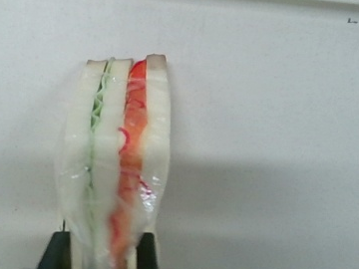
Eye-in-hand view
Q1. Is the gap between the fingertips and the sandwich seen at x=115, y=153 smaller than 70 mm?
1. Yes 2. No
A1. 1. Yes

